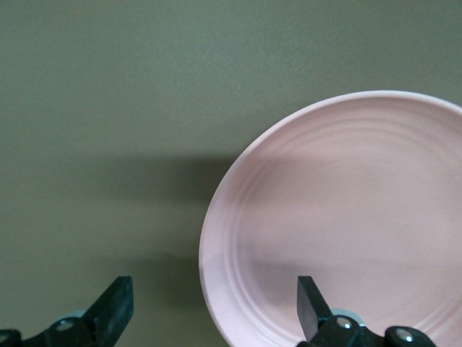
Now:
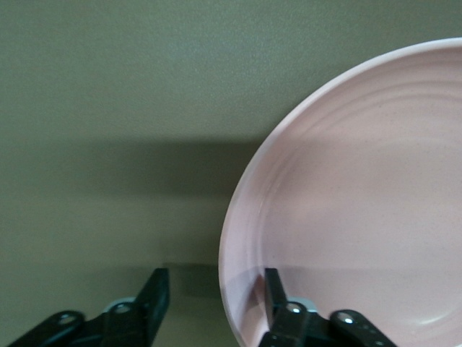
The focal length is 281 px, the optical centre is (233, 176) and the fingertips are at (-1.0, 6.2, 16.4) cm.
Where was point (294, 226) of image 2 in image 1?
[263, 229]
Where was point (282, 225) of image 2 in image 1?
[253, 228]
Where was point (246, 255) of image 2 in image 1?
[223, 253]
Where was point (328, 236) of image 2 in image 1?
[290, 238]
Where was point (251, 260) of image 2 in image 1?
[227, 257]
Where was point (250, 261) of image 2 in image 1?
[226, 258]
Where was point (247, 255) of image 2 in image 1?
[223, 253]
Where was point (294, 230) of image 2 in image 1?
[263, 232]
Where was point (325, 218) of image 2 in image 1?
[288, 223]
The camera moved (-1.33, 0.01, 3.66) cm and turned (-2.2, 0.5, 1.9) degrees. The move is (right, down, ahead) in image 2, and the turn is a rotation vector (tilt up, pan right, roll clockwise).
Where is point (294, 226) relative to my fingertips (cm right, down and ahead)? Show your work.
Same point in image 1: (263, 229)
Lens distortion: small
With the camera's turn undone = (263, 229) rotated by (2.2, -0.5, -1.9) degrees = (262, 217)
Disparity in x = 262 - 294 = -32 px
Pixels from centre = 262 - 233 = 29 px
Depth = (focal length × move right - pixels from centre × move ahead) / disparity = (281 × (-1.33) - 29 × 3.66) / (-32) = (-373.73 - 106.14) / (-32) = -479.87 / (-32) = 15.0 cm
Right of the camera = (x - centre x) × depth / focal length = (294 - 233) × 15.0 / 281 = 3.3 cm
Down from the camera = (y - centre y) × depth / focal length = (226 - 176) × 15.0 / 281 = 2.7 cm
From the fingertips = (right, down, depth) - fingertips = (3.3, 2.7, 15.0) - (-1.0, 6.2, 16.4) = (4.3, -3.5, -1.4) cm
Would the fingertips close on that exact spot? no
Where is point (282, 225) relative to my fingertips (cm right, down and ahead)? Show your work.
Same point in image 1: (253, 228)
Lens distortion: small
With the camera's turn undone = (253, 228) rotated by (2.2, -0.5, -1.9) degrees = (252, 216)
Disparity in x = 252 - 282 = -30 px
Pixels from centre = 252 - 233 = 19 px
Depth = (focal length × move right - pixels from centre × move ahead) / disparity = (281 × (-1.33) - 19 × 3.66) / (-30) = (-373.73 - 69.54) / (-30) = -443.27 / (-30) = 14.8 cm
Right of the camera = (x - centre x) × depth / focal length = (282 - 233) × 14.8 / 281 = 2.6 cm
Down from the camera = (y - centre y) × depth / focal length = (225 - 176) × 14.8 / 281 = 2.6 cm
From the fingertips = (right, down, depth) - fingertips = (2.6, 2.6, 14.8) - (-1.0, 6.2, 16.4) = (3.6, -3.6, -1.6) cm
Would the fingertips close on that exact spot? no
